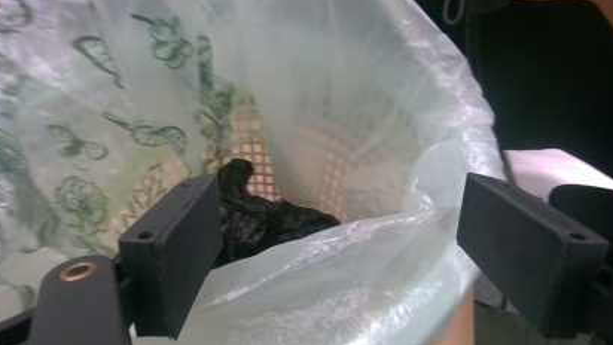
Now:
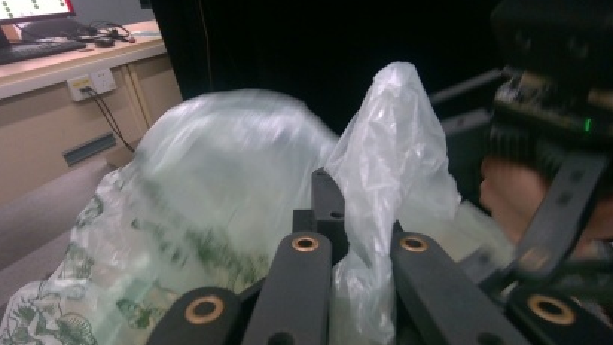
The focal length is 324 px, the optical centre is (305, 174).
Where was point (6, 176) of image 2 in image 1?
out of view
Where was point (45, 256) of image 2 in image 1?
out of view
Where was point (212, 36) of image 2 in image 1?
out of view
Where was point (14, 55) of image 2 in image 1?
out of view
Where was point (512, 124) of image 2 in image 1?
moved
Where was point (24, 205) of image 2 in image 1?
out of view
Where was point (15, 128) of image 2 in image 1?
out of view
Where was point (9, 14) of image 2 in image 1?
out of view
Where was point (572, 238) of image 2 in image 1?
on the gripper
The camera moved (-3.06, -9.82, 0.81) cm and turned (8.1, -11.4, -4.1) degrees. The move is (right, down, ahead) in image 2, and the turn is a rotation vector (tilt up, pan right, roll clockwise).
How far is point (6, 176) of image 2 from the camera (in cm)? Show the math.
Match in image 1: out of view, so can't triangulate
Depth by eye ~ 117.2 cm
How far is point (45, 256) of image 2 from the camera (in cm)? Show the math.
Match in image 1: out of view, so can't triangulate
Depth by eye ~ 138.5 cm
